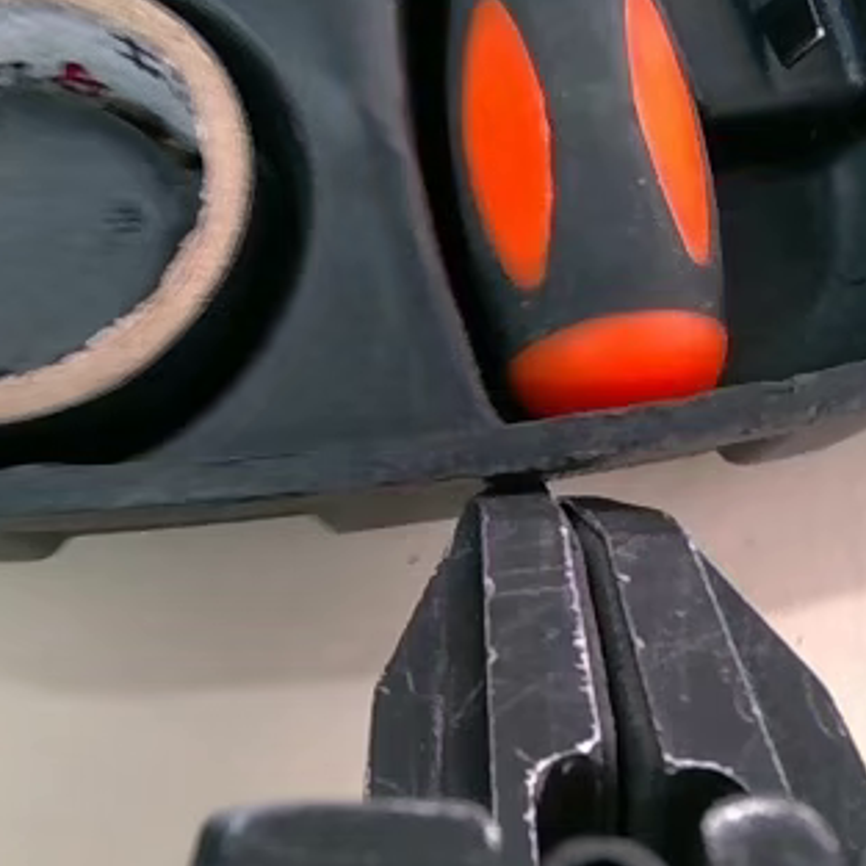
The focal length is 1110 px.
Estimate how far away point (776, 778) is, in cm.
6.2
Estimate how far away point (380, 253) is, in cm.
11.4
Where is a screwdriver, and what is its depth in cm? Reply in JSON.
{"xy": [579, 136], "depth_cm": 11.3}
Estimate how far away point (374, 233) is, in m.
0.115
